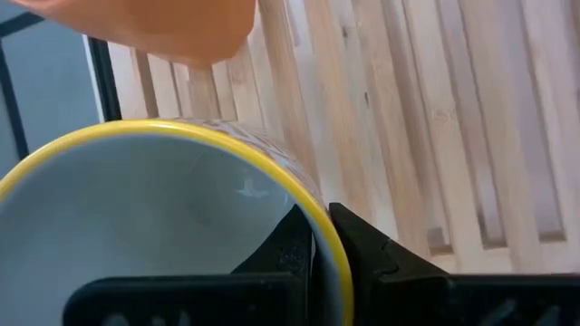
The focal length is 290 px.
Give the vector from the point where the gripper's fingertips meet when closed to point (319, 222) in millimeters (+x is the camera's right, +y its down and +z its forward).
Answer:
(-4, -5, -38)

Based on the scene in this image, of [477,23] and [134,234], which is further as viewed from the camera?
[477,23]

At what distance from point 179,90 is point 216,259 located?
0.424ft

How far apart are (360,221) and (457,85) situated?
12.7cm

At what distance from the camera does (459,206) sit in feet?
0.56

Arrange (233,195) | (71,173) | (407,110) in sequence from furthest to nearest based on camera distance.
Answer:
(407,110), (233,195), (71,173)

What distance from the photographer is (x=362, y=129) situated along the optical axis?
181 millimetres

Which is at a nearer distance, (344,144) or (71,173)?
(71,173)

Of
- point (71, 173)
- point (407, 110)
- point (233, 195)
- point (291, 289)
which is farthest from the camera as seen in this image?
point (407, 110)

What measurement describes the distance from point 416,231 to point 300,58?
0.422ft

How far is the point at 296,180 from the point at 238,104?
136 mm

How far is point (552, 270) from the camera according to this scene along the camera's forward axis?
6.06 inches

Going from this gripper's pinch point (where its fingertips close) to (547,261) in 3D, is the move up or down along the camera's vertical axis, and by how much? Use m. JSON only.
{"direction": "down", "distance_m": 0.032}

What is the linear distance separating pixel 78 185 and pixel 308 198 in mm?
79

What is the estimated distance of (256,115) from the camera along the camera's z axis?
0.19m

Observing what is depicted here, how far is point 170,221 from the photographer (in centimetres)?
12.4

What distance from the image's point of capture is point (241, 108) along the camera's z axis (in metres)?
0.19

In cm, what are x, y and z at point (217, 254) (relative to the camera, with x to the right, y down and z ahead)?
(-3.3, 4.0, 13.0)

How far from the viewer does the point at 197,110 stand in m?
0.20

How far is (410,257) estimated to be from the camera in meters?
0.07

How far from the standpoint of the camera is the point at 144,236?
0.393 ft

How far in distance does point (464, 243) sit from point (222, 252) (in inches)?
5.41

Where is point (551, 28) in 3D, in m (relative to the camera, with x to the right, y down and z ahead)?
(0.140, -0.074, 0.157)

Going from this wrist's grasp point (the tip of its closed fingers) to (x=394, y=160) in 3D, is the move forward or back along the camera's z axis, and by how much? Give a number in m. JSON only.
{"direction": "forward", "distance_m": 0.070}

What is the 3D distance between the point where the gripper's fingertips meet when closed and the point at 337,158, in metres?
0.08

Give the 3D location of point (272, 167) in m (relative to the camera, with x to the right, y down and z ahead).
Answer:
(-0.005, 0.000, 0.071)

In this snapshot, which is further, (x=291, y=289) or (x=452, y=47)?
(x=452, y=47)
